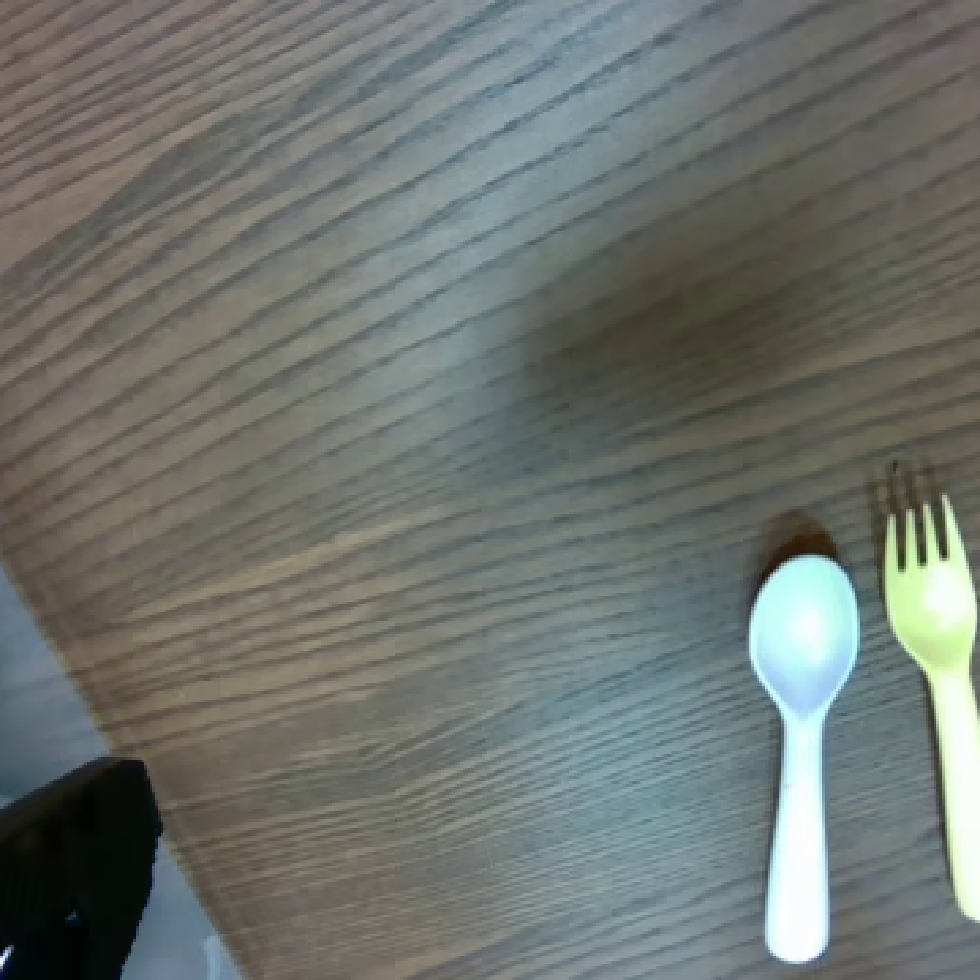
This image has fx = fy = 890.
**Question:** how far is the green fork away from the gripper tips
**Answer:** 19.5 centimetres

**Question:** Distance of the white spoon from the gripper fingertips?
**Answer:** 17.9 centimetres

